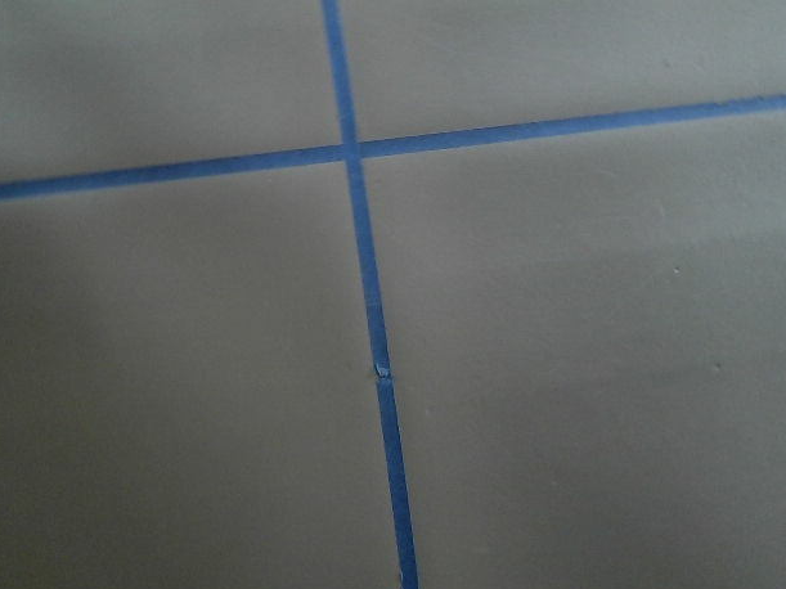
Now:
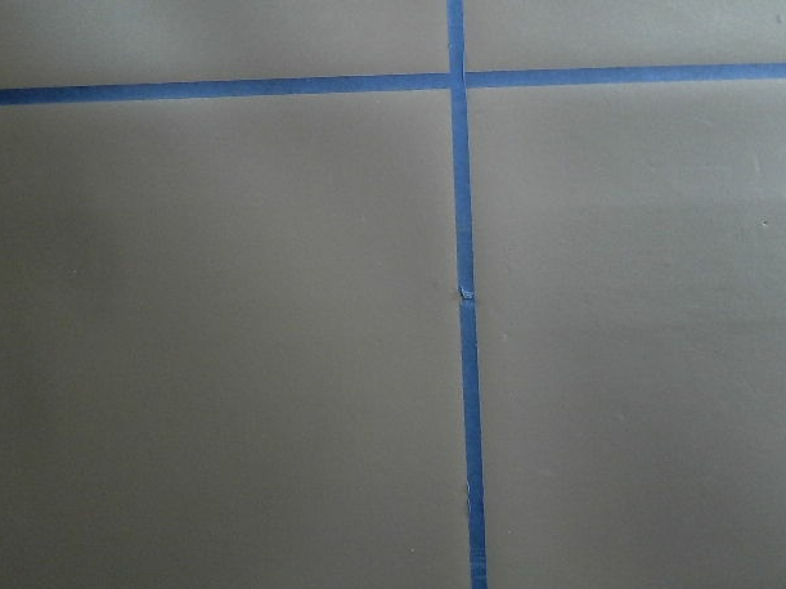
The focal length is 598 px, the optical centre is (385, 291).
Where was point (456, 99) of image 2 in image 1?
[351, 171]
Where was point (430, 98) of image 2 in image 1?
[325, 172]
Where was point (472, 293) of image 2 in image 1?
[389, 370]
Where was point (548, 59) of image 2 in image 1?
[442, 122]
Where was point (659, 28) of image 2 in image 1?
[550, 82]
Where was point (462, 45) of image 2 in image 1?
[353, 115]
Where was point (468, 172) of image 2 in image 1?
[372, 245]
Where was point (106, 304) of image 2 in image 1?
out of view
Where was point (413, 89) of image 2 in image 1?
[306, 164]
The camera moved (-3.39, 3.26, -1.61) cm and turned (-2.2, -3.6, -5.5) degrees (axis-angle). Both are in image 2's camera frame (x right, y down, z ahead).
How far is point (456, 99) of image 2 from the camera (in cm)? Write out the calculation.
Same point in image 1: (351, 171)
Lens distortion: small
Corrected for the turn = (351, 171) rotated by (2.2, 3.6, 5.5) degrees = (401, 146)
Disparity in x = 401 − 456 = -55 px
Pixels from centre = 401 − 385 = 16 px
Depth = (focal length × move right − pixels from centre × move ahead) ÷ disparity = (598 × (-3.39) − 16 × (-1.61)) ÷ (-55) = (-2027.22 − (-25.76)) ÷ (-55) = -2001.46 ÷ (-55) = 36.4 cm
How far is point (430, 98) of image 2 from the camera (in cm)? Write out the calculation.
Same point in image 1: (325, 172)
Lens distortion: small
Corrected for the turn = (325, 172) rotated by (2.2, 3.6, 5.5) degrees = (375, 145)
Disparity in x = 375 − 430 = -55 px
Pixels from centre = 375 − 385 = -10 px
Depth = (focal length × move right − pixels from centre × move ahead) ÷ disparity = (598 × (-3.39) − (-10) × (-1.61)) ÷ (-55) = (-2027.22 − 16.1) ÷ (-55) = -2043.32 ÷ (-55) = 37.2 cm
